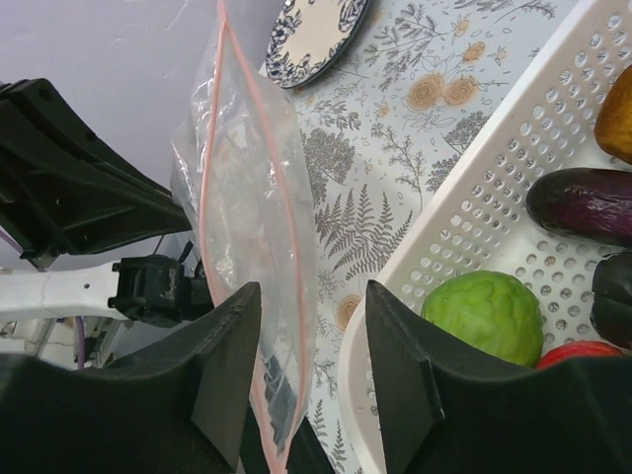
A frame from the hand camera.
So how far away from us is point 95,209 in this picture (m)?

0.24

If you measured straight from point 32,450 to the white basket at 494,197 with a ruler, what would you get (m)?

0.27

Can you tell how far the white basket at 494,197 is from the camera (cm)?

26

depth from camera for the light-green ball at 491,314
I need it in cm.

22

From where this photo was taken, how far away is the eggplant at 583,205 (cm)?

22

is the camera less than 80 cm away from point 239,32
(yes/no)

Yes.

